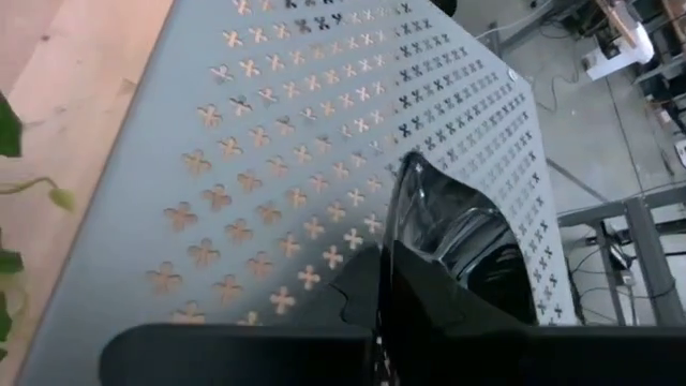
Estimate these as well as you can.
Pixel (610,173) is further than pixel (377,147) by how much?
326.6 cm
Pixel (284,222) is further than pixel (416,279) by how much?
3.1 cm
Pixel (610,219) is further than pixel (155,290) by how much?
219.8 cm
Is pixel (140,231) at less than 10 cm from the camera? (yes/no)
Yes
